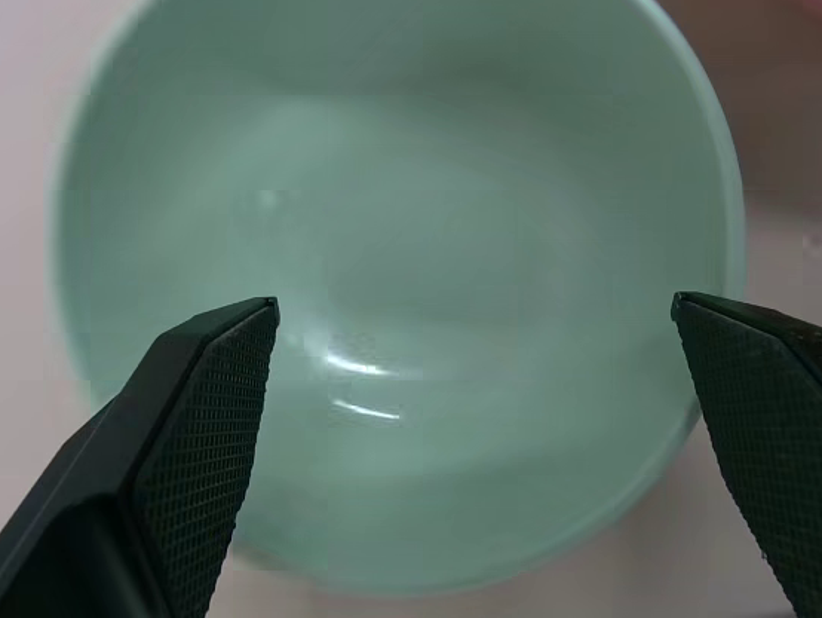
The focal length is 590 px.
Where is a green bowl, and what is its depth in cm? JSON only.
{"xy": [395, 247], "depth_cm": 16.0}
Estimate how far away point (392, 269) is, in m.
0.160
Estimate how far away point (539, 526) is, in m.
0.114
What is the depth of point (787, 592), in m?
0.071
